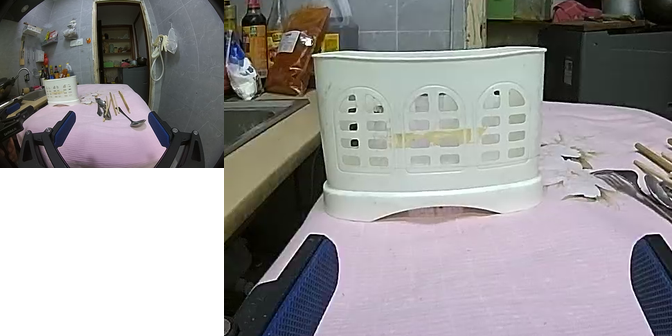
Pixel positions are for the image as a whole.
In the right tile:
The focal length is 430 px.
**What would the white perforated utensil holder at [429, 130] measure tip to tip, in mm? A rough figure will do.**
175 mm

**How wide do my fingers need to spread to hold the white perforated utensil holder at [429, 130], in mm? A rough figure will do.**
117 mm

**Looking at this photo, what's the depth of the white perforated utensil holder at [429, 130], in mm? A rough figure will do.**
314 mm

